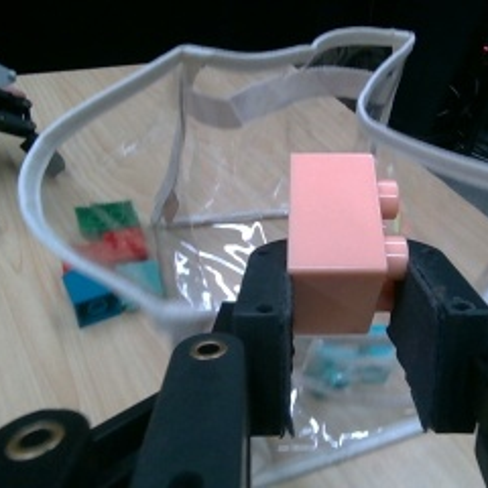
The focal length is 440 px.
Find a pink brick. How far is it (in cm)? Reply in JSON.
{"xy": [338, 245], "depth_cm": 8.9}
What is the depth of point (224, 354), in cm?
6.7
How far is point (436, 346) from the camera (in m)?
0.07
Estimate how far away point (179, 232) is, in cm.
41.6
